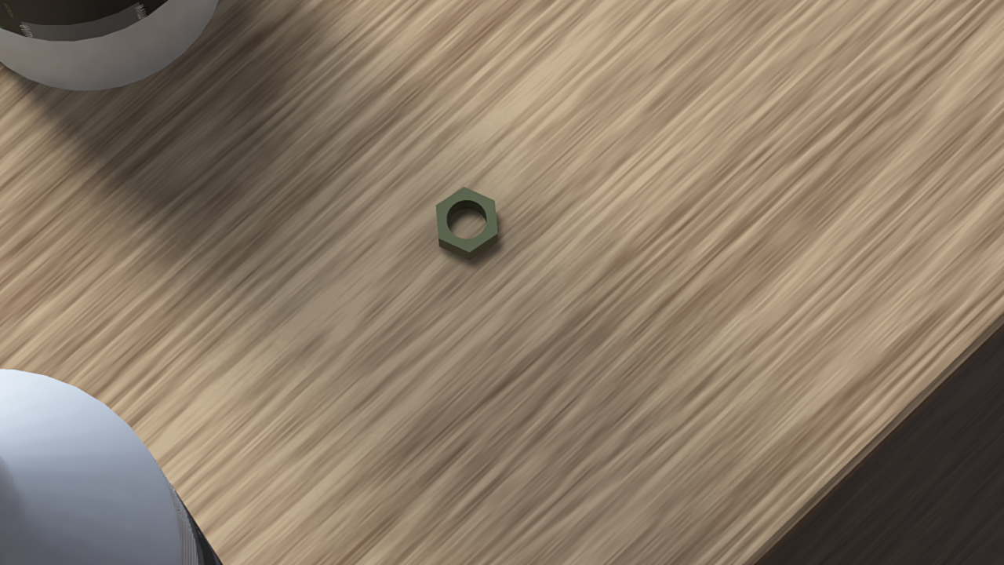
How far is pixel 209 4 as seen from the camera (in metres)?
0.738

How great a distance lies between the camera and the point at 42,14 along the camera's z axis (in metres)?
0.683

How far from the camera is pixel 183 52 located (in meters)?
0.742

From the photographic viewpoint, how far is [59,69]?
0.724m

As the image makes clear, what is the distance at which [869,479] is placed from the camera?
143.7 cm

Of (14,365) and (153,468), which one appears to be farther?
(14,365)

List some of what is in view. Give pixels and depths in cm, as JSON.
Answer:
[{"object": "nut", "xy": [463, 202], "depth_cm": 72.6}]

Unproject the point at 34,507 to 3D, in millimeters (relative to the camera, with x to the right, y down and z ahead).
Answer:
(-83, 40, 475)

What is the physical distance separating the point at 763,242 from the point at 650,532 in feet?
0.282

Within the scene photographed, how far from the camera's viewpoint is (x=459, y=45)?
744mm

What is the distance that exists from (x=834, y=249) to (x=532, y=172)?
0.085 meters

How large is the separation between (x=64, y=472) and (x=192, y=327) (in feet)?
0.771

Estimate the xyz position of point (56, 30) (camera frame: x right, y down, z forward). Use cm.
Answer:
(-11.5, -6.5, 69.4)

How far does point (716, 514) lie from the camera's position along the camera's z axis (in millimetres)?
710

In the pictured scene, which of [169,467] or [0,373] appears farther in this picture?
[169,467]

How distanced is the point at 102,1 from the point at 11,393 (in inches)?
7.72

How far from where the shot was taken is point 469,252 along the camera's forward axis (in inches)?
28.34
